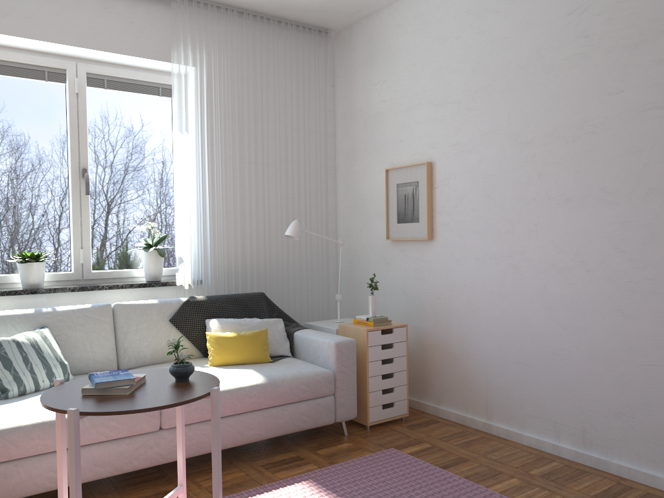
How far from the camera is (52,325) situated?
10.6 ft

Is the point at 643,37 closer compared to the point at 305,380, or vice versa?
the point at 643,37

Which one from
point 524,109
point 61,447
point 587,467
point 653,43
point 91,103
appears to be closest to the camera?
point 61,447

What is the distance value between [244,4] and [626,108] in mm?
2686

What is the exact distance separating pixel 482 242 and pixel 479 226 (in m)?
0.10

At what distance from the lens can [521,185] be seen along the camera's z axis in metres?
3.31

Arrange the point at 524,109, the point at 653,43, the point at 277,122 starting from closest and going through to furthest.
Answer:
1. the point at 653,43
2. the point at 524,109
3. the point at 277,122

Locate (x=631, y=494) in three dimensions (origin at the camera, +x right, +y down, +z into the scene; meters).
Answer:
(1.39, 1.09, 2.67)

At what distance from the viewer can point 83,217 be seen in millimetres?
3869

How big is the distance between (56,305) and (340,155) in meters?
2.41

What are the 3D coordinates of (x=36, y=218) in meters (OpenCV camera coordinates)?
(-1.92, -0.26, 3.74)

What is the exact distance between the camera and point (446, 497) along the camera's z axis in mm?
2643

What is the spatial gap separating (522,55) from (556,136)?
538 millimetres

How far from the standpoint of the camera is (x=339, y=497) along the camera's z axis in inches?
104

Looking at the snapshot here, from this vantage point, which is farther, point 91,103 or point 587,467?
point 91,103

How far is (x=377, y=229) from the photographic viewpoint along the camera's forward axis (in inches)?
173

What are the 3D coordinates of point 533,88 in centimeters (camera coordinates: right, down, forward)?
(113, -96, 323)

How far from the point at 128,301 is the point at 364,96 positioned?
91.1 inches

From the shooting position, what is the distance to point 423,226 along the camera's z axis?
3.91 metres

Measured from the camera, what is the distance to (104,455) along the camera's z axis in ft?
8.73

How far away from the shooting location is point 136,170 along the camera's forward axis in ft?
13.5

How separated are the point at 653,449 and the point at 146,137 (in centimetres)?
366

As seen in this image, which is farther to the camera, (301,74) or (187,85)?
(301,74)
